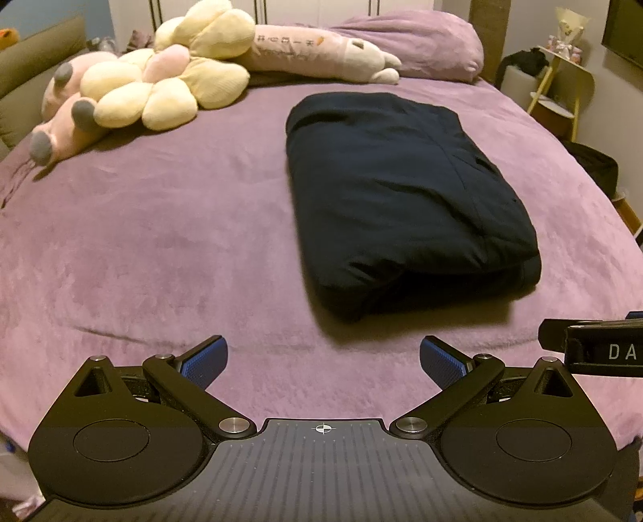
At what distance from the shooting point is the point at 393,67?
73.6cm

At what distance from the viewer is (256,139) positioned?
1.739 feet

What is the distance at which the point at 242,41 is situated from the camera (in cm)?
59.3

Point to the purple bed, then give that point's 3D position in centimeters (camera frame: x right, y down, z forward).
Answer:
[160,224], at (-23.4, -5.8, 38.5)

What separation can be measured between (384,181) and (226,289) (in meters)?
0.196

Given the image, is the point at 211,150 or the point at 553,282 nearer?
the point at 553,282

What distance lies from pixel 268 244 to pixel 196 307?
11.3 centimetres

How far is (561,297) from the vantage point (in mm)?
281

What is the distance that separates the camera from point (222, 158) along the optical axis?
0.493 m

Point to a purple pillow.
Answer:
(422,56)

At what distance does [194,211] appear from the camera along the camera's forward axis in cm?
40.1

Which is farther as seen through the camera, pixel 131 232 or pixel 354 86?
pixel 354 86

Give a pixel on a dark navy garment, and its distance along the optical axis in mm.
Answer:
(402, 192), 252 mm

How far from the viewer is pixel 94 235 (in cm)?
37.6

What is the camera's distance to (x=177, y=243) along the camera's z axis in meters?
0.361

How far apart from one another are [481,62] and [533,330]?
0.971 m

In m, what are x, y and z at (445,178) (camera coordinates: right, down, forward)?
(0.114, -0.081, 0.257)

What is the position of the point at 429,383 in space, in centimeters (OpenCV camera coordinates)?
(9.4, 10.5, 23.9)

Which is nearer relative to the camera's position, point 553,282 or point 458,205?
point 458,205

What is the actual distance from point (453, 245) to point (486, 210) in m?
0.050
